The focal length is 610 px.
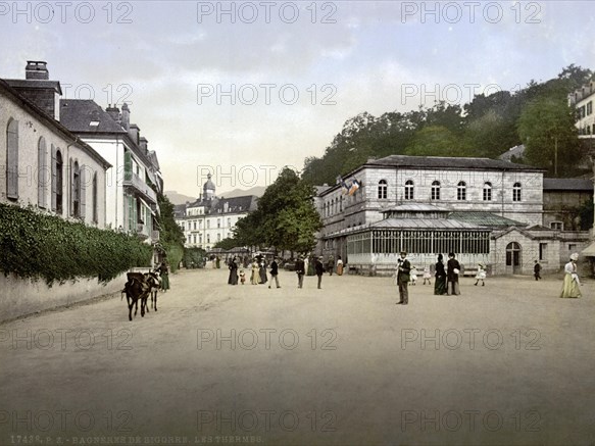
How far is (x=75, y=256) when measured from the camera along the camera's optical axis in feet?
66.6

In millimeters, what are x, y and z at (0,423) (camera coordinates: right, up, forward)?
(-2847, -1918, 5853)

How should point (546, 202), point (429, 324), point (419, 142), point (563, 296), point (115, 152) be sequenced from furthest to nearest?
point (419, 142), point (546, 202), point (115, 152), point (563, 296), point (429, 324)

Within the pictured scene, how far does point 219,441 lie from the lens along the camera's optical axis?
5.36 m

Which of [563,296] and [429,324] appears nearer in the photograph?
[429,324]

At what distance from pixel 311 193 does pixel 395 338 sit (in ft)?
189

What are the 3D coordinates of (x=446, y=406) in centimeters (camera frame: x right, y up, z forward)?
(158, -195, 647)

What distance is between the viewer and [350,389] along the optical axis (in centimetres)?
719

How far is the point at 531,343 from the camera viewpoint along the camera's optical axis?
434 inches

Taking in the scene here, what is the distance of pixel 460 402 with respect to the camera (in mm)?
6658

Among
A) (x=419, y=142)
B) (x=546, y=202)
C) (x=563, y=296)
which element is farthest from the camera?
(x=419, y=142)

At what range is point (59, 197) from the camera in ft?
72.9

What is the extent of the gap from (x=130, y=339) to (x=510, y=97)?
251 ft

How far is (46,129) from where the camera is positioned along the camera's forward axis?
20.4 metres

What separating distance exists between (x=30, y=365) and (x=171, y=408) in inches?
140

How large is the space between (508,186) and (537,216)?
4.02m

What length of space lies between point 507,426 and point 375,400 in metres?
1.40

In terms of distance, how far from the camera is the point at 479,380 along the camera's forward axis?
7818 mm

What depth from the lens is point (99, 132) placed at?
3630cm

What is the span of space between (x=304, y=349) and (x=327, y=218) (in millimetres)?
66143

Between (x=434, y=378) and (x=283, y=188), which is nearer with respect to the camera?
(x=434, y=378)

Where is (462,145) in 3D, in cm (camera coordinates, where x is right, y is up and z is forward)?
(2039, 956, 7533)

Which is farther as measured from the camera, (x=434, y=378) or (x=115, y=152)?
(x=115, y=152)
